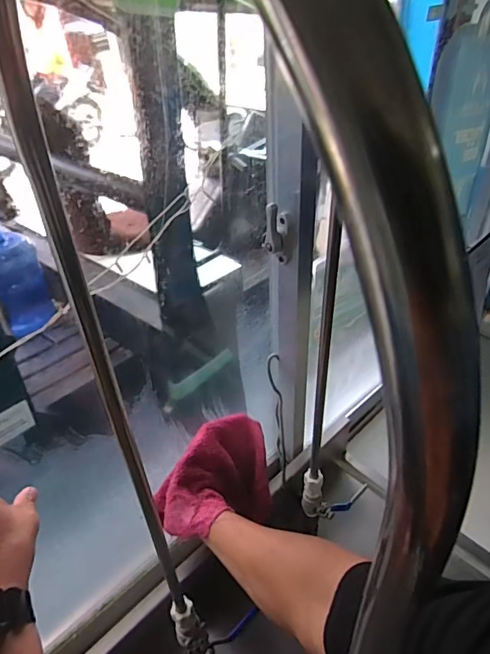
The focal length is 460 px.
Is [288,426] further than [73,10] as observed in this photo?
Yes

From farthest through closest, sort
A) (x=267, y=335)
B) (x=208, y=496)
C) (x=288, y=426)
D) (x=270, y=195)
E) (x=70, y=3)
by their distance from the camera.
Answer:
(x=288, y=426) → (x=267, y=335) → (x=208, y=496) → (x=270, y=195) → (x=70, y=3)

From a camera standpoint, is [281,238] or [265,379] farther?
[265,379]

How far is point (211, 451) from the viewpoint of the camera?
67.4 centimetres

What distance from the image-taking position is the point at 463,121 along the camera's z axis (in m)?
0.74

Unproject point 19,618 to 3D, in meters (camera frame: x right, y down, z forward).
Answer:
(-0.171, 0.222, 0.354)

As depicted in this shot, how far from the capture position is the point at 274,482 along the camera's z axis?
0.79 metres

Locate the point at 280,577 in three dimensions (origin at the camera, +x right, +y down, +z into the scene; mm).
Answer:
(37, 254, 466)

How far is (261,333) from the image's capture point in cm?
70.0

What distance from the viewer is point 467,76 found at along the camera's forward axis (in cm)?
69.8

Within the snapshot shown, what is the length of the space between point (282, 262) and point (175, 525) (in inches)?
15.09

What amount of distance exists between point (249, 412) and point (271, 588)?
320 mm

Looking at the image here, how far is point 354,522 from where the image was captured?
89.8cm

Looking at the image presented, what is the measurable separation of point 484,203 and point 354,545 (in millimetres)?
863

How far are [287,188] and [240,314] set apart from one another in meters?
0.19

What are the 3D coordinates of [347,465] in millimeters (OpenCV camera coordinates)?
(199, 267, 884)

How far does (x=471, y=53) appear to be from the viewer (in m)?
0.67

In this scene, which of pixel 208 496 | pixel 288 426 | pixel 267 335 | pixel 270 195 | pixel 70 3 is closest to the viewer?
pixel 70 3

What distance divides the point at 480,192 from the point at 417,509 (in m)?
0.79

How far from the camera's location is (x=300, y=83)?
477 mm

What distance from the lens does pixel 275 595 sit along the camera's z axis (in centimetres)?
46.7

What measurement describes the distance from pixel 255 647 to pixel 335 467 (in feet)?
1.08

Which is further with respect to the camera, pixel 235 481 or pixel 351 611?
pixel 235 481
